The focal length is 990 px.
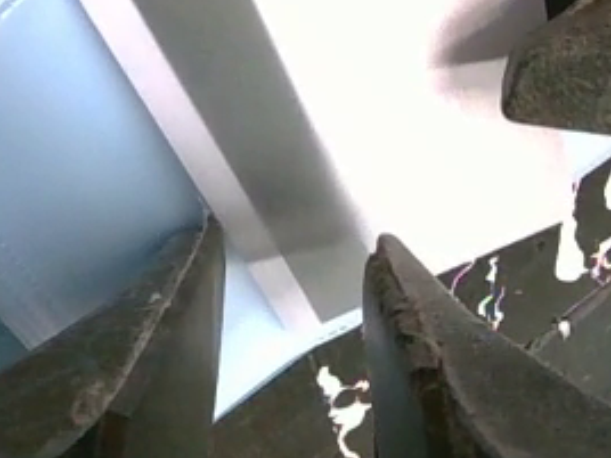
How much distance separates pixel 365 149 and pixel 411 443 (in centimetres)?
6.2

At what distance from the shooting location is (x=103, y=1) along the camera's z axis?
0.116m

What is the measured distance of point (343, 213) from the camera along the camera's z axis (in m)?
0.153

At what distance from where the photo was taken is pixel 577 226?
22.5cm

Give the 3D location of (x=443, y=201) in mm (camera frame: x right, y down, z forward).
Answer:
(22, -5, 158)

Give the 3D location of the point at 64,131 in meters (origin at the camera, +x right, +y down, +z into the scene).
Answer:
(-0.031, -0.013, 0.126)

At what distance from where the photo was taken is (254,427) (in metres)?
0.197

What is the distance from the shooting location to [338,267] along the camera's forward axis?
0.533ft

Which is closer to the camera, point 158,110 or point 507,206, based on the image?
point 158,110

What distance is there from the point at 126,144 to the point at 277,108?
0.82 inches

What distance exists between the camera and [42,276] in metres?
0.137

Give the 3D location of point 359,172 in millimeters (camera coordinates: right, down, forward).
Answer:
(8, -9, 147)

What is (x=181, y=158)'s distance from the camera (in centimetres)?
13.7

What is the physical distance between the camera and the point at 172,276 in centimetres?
11.9

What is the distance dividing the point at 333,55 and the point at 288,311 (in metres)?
0.053

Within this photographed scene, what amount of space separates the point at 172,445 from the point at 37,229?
0.040 m

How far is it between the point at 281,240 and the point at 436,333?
56mm

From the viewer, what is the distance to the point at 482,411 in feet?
0.264
